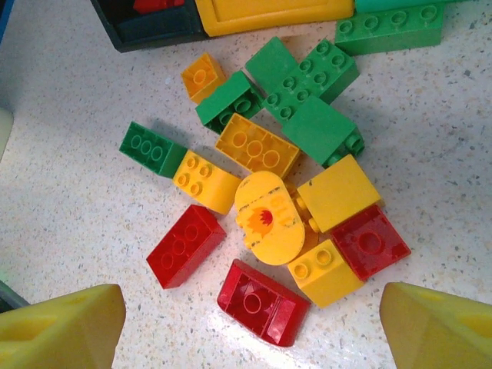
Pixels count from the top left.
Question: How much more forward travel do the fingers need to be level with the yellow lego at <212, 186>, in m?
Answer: 0.142 m

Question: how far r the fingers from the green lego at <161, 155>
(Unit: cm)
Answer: 19.6 cm

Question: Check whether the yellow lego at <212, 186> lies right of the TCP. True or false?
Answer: False

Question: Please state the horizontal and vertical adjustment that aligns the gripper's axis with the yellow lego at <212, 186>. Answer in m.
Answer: Left: 0.029 m, down: 0.031 m

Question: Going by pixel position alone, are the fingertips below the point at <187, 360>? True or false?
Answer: False

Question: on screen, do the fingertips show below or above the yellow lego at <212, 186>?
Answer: Below

